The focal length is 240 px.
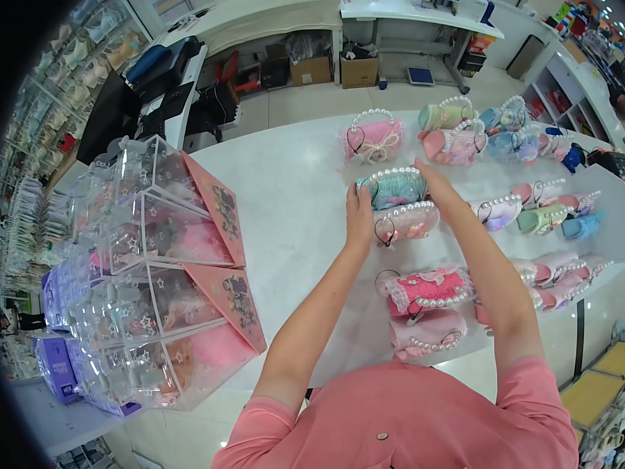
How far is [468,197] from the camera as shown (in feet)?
1.766

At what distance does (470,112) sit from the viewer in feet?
1.518

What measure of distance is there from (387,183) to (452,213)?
5.52 inches

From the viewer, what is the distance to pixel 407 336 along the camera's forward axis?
383mm

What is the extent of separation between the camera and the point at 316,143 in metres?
0.575

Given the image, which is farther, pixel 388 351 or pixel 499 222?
pixel 388 351

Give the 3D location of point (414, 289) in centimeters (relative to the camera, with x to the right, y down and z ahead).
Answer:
(17.4, 9.4, 38.0)

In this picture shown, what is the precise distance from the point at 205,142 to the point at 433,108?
1.344 metres

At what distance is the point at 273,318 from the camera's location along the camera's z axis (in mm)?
530

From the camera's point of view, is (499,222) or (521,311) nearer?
(521,311)

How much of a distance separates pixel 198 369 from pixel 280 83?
2.240 meters

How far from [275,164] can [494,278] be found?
1.726 ft

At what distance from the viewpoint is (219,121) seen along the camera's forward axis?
5.781ft

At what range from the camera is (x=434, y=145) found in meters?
0.515

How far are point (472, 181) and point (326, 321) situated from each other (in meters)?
0.532

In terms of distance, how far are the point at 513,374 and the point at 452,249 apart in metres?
0.371

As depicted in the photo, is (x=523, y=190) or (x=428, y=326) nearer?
(x=428, y=326)

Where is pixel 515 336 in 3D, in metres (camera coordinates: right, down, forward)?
(0.274, 0.138, 0.216)

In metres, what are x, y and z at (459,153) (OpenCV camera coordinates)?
(0.347, -0.207, 0.478)

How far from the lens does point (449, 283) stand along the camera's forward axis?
0.371 metres

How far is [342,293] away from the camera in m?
0.384
